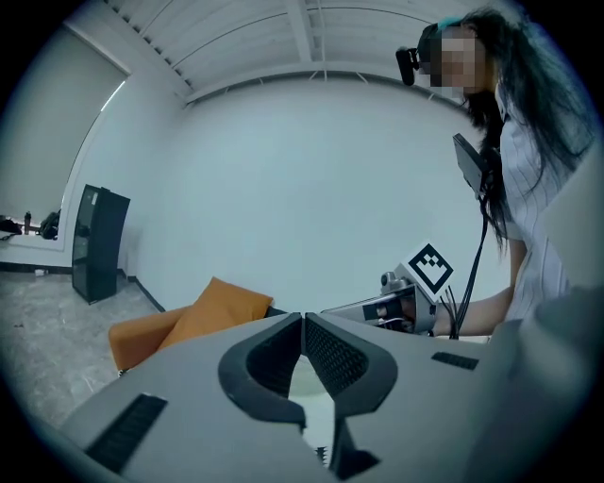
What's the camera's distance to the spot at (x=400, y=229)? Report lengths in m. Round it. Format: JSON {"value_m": 0.74}
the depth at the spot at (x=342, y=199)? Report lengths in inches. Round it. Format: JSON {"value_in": 32}
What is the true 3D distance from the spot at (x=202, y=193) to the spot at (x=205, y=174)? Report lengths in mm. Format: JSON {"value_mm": 188}
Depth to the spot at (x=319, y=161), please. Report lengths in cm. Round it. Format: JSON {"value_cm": 87}
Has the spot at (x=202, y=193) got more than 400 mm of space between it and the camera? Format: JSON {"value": true}
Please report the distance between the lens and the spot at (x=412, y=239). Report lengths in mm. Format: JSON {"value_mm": 725}
